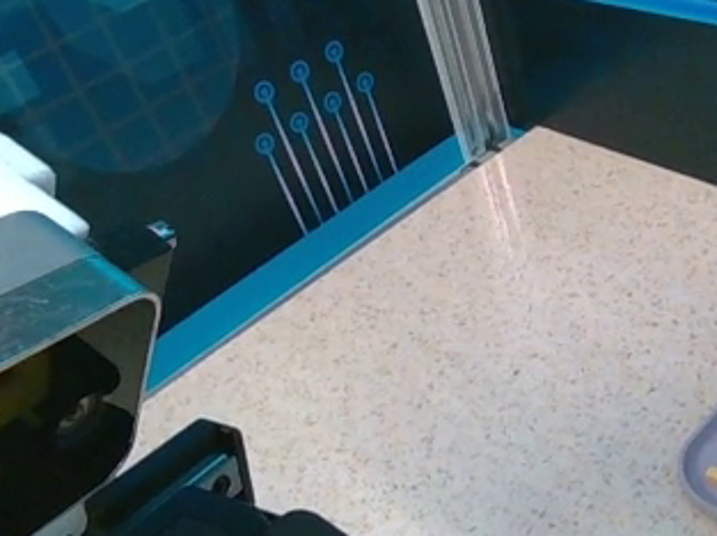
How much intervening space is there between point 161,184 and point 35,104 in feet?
0.365

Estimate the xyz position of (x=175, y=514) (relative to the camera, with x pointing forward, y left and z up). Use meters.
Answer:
(0.171, 0.034, -0.046)

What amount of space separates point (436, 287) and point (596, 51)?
241 millimetres

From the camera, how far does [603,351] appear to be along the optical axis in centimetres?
59.5

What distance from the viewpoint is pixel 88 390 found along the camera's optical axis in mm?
132

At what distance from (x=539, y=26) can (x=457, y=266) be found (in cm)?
23.1

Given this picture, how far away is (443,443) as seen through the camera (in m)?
0.579

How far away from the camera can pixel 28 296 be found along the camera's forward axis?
0.119 m

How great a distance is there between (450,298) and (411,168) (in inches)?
9.07

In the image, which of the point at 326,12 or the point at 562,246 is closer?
the point at 562,246

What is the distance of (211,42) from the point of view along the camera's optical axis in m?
0.739

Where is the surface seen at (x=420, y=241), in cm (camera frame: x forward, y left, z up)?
(76.7, -5.4, 2.2)

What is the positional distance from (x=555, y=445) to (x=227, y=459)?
389 mm

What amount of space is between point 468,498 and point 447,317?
0.174m

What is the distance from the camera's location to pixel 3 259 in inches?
4.84

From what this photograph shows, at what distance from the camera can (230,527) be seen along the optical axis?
16.9 centimetres

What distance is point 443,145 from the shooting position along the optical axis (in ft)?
2.979

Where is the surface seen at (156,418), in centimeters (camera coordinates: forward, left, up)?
(69.1, 14.7, -11.2)

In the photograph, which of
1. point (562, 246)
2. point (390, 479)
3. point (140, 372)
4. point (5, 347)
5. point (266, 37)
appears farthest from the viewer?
point (266, 37)

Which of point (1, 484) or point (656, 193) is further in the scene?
point (656, 193)

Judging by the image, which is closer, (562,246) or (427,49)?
(562,246)

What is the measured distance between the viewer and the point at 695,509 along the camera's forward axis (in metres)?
0.476

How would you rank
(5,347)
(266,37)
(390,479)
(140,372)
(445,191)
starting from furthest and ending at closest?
(445,191) → (266,37) → (390,479) → (140,372) → (5,347)
